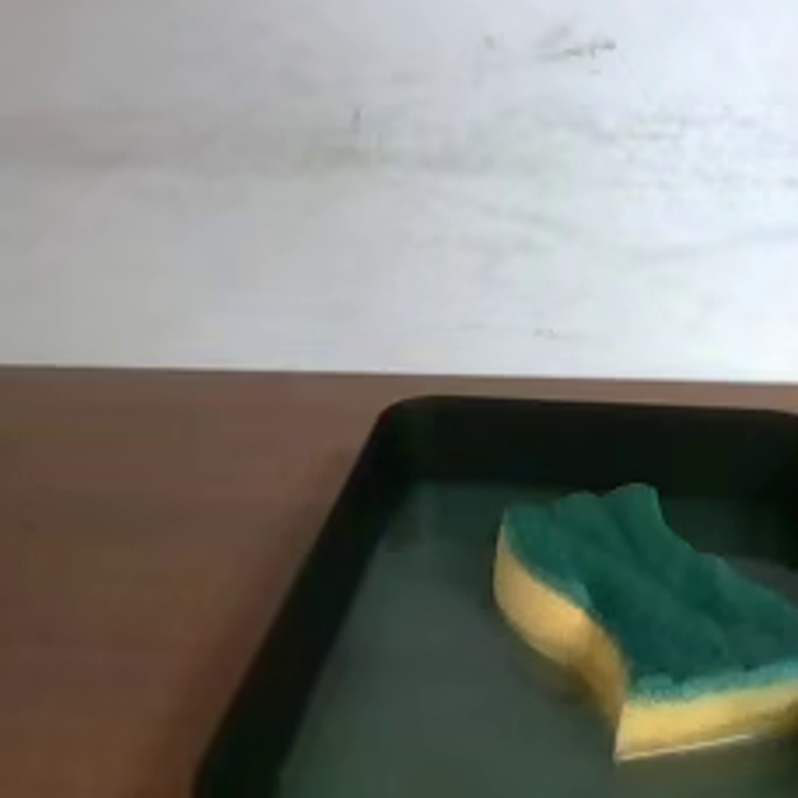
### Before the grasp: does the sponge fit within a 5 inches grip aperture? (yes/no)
yes

